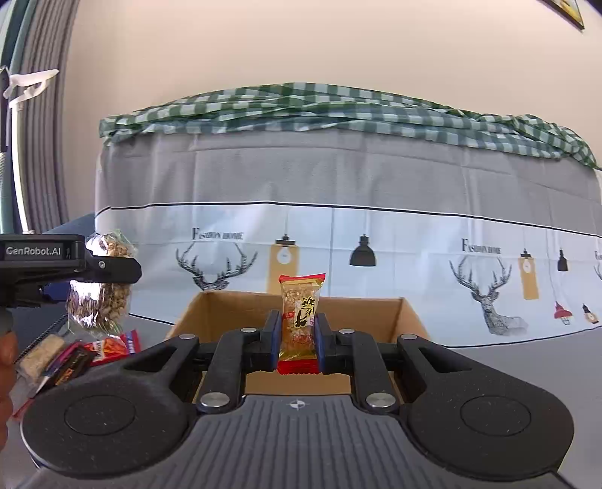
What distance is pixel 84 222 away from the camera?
1.768 feet

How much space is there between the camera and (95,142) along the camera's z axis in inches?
28.79

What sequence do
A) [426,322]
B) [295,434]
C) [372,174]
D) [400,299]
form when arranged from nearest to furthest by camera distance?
[295,434] < [400,299] < [426,322] < [372,174]

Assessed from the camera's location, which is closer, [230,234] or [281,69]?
[230,234]

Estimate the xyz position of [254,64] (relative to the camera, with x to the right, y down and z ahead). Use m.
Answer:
(-0.129, -0.536, 0.664)

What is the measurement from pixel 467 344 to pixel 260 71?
0.846 metres

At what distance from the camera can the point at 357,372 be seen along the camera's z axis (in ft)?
0.226

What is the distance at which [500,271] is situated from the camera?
54.3cm

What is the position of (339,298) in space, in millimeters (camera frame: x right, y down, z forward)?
(52, 58, 359)

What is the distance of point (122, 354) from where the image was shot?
37.0 cm

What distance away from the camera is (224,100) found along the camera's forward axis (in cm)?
57.2

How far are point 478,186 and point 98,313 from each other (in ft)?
2.407

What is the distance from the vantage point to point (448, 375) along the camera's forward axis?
0.061m

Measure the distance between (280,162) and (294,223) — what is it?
137 mm

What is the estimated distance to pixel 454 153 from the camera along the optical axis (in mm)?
569

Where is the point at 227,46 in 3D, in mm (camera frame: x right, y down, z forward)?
(-211, -607, 644)

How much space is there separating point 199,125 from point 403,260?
539mm

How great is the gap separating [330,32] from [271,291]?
28.78 inches

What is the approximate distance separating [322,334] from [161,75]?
3.015ft

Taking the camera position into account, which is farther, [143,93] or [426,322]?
[143,93]

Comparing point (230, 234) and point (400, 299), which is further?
point (230, 234)

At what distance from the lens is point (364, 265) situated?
581mm

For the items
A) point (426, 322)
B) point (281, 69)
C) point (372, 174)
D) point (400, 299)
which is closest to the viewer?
point (400, 299)
